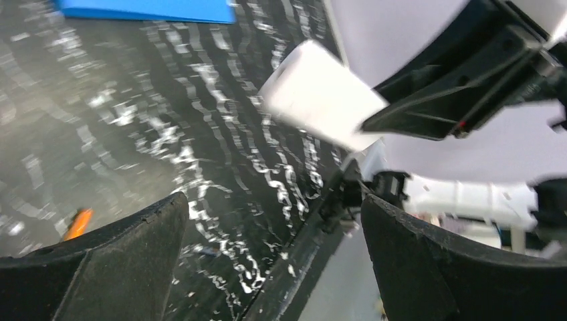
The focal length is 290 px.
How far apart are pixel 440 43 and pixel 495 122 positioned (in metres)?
0.581

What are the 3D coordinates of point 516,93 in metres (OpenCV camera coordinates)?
(0.180, -0.053, 0.216)

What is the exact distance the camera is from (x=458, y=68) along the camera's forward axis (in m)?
0.214

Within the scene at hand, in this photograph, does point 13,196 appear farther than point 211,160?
No

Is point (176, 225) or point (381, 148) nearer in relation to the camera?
point (176, 225)

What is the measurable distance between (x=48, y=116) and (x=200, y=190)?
17.8cm

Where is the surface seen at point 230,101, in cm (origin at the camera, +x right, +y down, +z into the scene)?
(-7.0, -9.0, 42.3)

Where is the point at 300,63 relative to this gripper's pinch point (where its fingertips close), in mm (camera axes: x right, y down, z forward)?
(17, -83, 41)

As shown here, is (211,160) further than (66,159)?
Yes

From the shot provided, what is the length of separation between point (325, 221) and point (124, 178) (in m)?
0.413

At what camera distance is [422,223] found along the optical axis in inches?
3.91

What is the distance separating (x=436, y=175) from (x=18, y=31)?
0.910 metres

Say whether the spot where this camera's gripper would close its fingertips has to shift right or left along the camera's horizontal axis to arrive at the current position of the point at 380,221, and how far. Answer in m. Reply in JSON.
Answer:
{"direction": "right", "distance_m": 0.045}

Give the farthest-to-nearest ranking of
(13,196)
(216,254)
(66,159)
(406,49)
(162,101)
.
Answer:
1. (406,49)
2. (216,254)
3. (162,101)
4. (66,159)
5. (13,196)

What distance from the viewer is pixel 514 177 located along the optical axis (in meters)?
0.714

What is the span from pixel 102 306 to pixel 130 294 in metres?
0.015

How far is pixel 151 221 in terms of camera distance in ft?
0.349

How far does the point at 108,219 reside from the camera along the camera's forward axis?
29.2 centimetres

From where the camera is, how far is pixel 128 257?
0.297ft

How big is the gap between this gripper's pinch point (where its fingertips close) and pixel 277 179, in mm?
346

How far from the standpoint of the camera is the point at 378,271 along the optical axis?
0.403 ft

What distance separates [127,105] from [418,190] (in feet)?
1.620

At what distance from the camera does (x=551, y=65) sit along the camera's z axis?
0.624 ft

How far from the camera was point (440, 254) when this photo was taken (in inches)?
3.01

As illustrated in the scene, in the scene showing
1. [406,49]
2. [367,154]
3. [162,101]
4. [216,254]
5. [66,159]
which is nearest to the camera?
[66,159]

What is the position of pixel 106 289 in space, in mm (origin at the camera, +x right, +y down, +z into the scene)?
(-47, 35, 79)

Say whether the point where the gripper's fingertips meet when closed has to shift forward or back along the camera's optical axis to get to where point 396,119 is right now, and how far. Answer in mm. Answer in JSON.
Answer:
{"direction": "forward", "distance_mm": 95}
